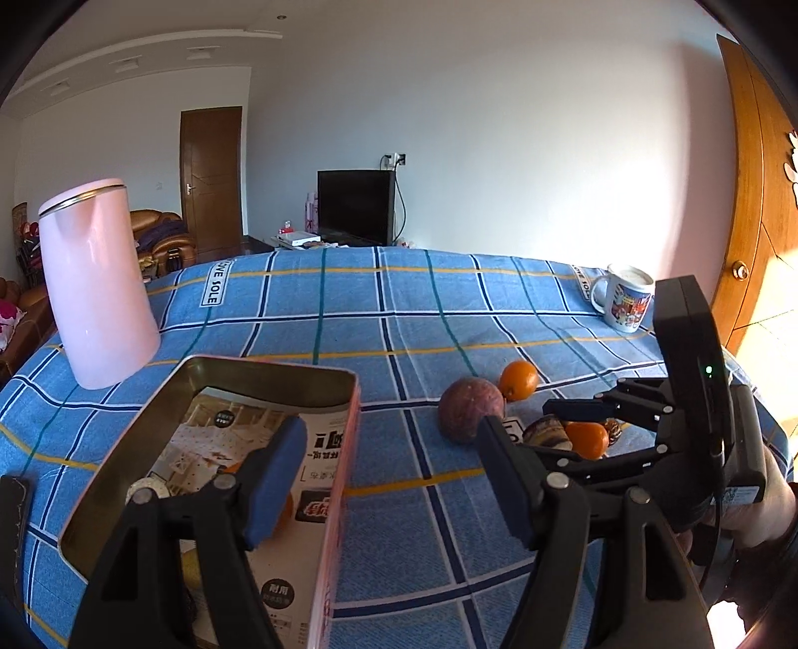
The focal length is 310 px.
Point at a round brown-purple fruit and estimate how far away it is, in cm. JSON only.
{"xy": [469, 400], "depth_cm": 20.2}
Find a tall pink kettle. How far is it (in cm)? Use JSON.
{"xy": [128, 334], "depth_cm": 24.5}
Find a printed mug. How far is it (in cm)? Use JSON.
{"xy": [630, 287], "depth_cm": 37.0}
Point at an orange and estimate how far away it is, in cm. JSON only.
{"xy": [519, 379], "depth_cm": 25.3}
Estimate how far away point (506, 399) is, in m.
0.264
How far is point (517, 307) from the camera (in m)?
0.429
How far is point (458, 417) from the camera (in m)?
0.202
